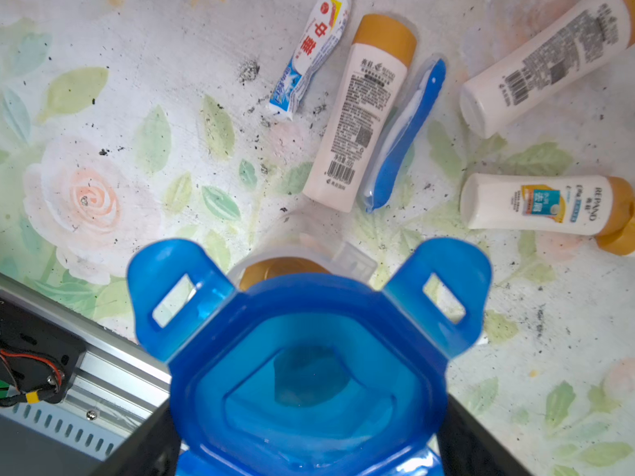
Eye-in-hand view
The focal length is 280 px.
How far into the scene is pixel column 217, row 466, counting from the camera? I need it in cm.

about 7.8 cm

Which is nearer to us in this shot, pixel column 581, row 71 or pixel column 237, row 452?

pixel column 237, row 452

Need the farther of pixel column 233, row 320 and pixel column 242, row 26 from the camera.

pixel column 242, row 26

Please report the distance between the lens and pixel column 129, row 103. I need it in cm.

about 20.7 cm

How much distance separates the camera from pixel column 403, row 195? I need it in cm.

about 23.0 cm

